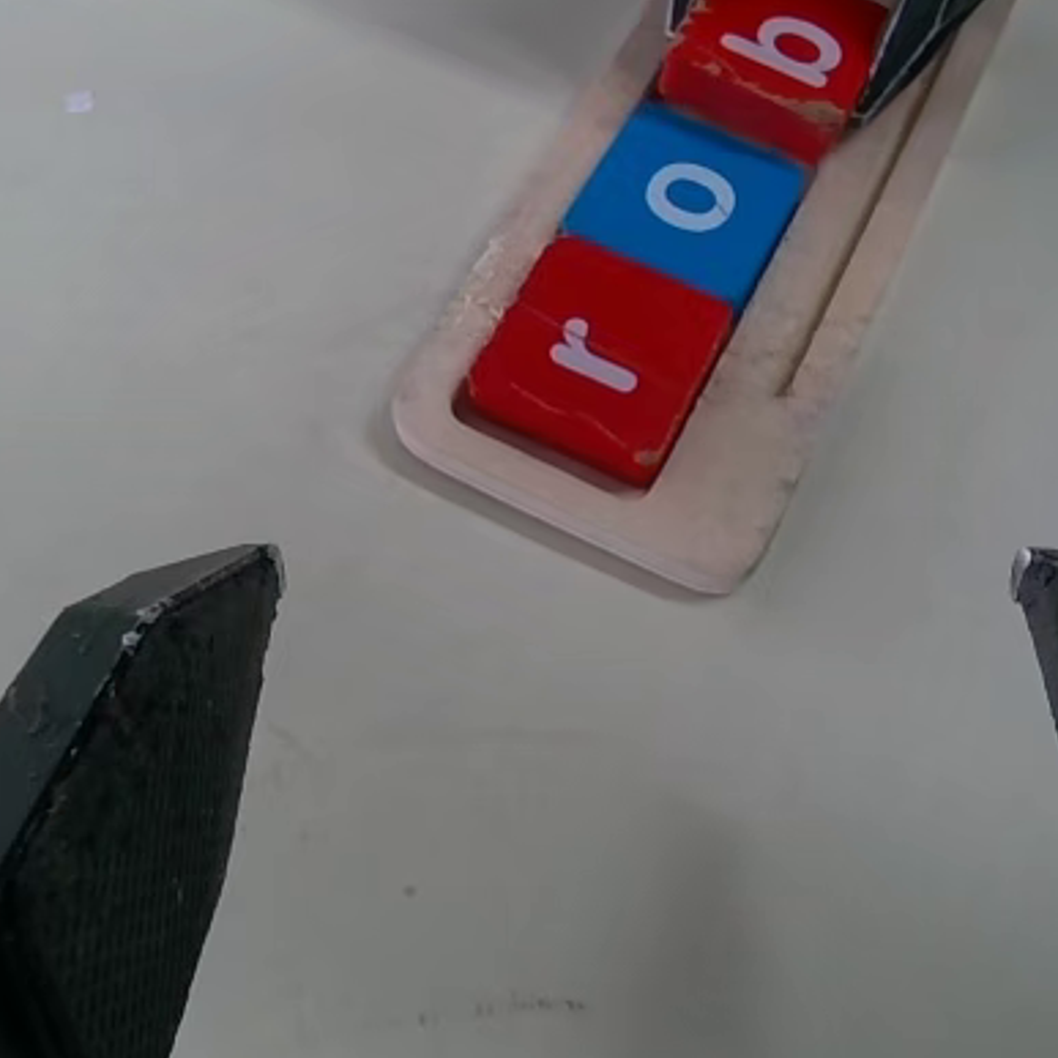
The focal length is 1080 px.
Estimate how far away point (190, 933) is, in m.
0.08
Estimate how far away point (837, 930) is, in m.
0.14
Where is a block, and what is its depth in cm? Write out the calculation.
Location: (682, 200)
Edges: (603, 162), (777, 242)
Size in the image = sqrt((777 - 603)^2 + (242 - 162)^2) = 192 px
Actual size ≈ 3.1 cm
Depth = focal length * actual size / size in the image = 1080 * 3.1 / 192 = 17.4 cm
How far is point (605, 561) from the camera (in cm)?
15.9
